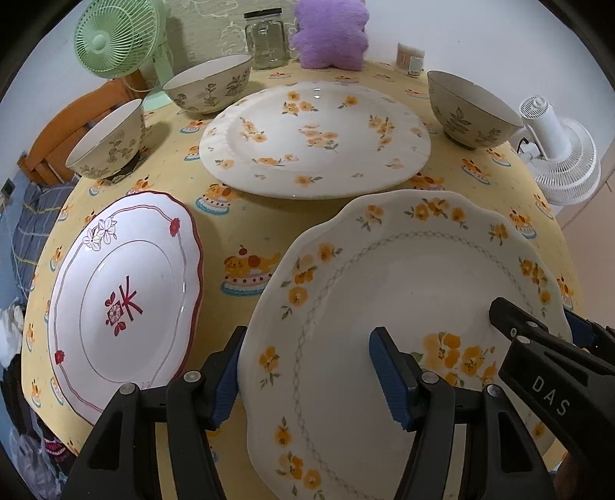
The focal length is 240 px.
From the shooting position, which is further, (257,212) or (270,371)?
(257,212)

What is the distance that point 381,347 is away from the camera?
0.097 meters

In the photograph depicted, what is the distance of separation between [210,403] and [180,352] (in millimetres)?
47

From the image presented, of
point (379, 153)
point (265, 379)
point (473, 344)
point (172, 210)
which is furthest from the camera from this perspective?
point (379, 153)

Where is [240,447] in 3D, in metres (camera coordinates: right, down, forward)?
(-0.040, 0.103, 0.104)

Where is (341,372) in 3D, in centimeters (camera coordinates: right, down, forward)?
(1.6, 5.3, 11.1)

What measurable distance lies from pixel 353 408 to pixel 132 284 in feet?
0.573

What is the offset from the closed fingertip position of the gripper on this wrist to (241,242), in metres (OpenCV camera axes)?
(-0.048, -0.053, 0.032)

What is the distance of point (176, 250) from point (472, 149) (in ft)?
1.077

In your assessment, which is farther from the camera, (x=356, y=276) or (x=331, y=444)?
(x=356, y=276)

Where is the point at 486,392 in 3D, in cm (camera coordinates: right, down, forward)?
(6.3, 4.4, 5.8)

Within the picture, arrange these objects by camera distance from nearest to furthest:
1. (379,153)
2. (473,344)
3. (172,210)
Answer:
(473,344), (172,210), (379,153)

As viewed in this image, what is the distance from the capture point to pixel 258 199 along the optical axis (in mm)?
179

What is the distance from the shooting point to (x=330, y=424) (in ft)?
0.322

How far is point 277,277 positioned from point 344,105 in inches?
8.73

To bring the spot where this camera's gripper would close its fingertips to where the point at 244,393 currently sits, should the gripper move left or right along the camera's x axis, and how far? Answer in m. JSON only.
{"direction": "left", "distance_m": 0.027}

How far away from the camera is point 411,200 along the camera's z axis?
0.132 meters

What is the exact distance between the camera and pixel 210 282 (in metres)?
0.150

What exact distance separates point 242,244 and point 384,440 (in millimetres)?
153

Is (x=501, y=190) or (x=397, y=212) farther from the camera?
(x=501, y=190)

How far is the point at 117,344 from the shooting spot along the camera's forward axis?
0.124 meters

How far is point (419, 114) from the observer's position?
242mm

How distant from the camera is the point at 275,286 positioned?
0.108m

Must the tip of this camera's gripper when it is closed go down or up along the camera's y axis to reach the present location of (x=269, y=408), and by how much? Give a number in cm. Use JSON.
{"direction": "down", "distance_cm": 2.5}

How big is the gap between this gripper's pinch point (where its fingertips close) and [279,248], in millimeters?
59

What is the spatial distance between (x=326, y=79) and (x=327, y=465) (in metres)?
0.458

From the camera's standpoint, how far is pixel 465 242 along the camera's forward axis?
13.6 centimetres
